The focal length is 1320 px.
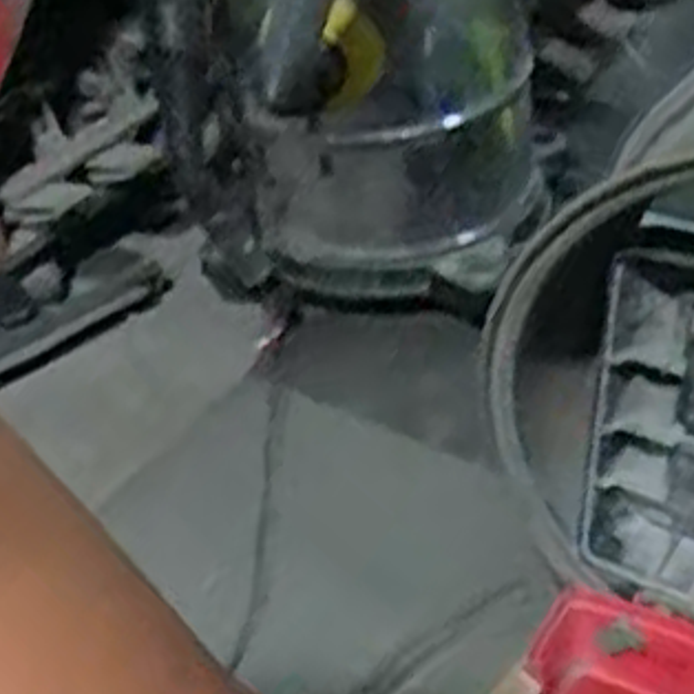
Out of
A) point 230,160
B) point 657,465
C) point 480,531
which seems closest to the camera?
point 657,465

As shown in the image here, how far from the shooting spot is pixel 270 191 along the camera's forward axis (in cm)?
124.7

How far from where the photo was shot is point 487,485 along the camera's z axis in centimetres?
110.3

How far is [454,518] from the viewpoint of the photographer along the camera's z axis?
44.85 inches

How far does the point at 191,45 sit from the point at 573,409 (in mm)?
466

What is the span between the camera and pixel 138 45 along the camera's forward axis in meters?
1.383

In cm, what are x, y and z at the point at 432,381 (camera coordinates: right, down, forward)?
(7.6, 3.1, 117.5)

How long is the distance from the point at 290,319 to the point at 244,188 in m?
0.136

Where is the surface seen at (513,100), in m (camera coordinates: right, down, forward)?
(0.162, -0.239, 1.276)

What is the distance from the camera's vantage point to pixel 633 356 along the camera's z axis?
0.738 m

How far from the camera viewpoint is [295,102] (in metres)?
1.143

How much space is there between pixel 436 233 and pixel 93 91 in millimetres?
411

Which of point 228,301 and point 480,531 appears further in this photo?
point 228,301

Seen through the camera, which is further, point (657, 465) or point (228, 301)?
point (228, 301)

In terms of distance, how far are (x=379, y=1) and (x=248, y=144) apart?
0.679ft

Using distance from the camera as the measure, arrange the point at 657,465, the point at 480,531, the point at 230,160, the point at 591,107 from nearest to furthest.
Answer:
the point at 657,465
the point at 480,531
the point at 230,160
the point at 591,107

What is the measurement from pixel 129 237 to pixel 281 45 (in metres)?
0.413

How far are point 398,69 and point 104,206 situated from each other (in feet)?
1.280

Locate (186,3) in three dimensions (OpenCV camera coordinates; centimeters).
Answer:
(-12.7, -27.4, 106.9)

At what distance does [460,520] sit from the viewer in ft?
3.719

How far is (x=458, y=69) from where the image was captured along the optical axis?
126.4 centimetres

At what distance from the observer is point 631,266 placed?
2.284ft
